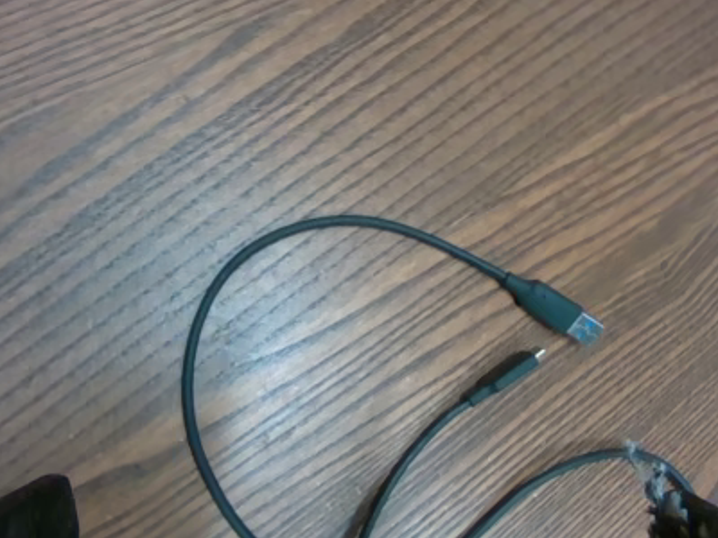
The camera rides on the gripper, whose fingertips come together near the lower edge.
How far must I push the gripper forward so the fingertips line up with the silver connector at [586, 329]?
15.8 centimeters ahead.
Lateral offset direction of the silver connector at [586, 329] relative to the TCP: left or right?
Hmm, right.
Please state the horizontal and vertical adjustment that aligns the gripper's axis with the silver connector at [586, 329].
It's 9.4 centimeters to the right and 5.1 centimeters down.
